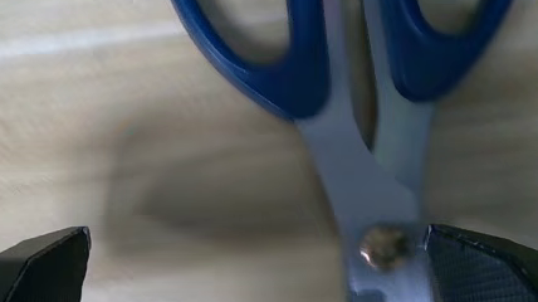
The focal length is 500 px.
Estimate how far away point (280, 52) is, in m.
0.111
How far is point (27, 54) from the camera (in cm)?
11.5
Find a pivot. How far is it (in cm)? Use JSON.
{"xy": [385, 247], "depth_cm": 10.5}
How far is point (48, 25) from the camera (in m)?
0.114
